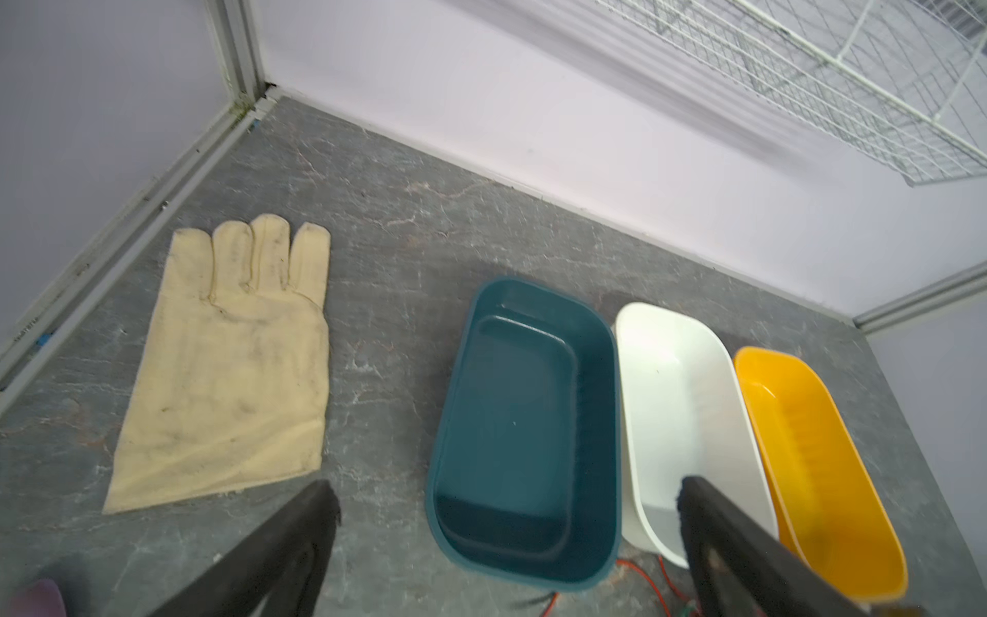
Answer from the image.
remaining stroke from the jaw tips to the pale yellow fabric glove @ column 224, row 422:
14.8 centimeters
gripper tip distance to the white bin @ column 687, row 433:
41.6 centimeters
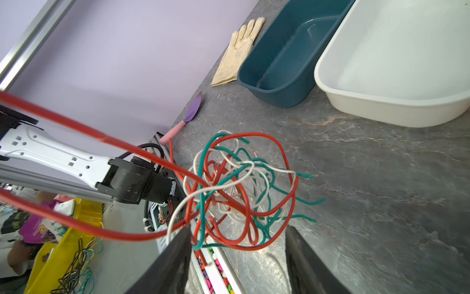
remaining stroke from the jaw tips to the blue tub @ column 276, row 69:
35.8 centimeters
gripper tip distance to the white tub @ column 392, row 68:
30.8 centimeters
